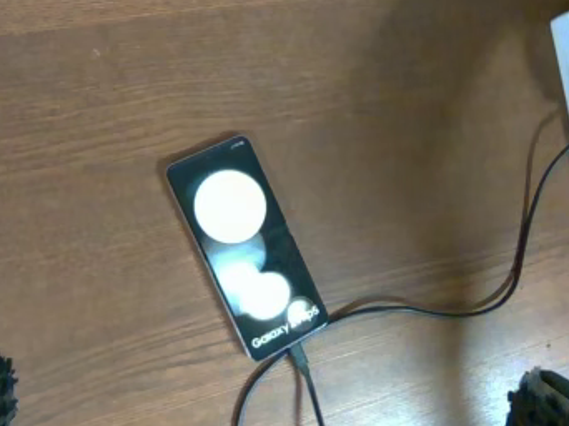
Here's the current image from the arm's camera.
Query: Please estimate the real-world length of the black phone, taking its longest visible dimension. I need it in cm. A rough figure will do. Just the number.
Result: 16
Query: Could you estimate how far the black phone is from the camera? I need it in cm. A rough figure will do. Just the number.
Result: 42
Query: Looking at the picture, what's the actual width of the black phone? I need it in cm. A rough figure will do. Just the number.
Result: 7
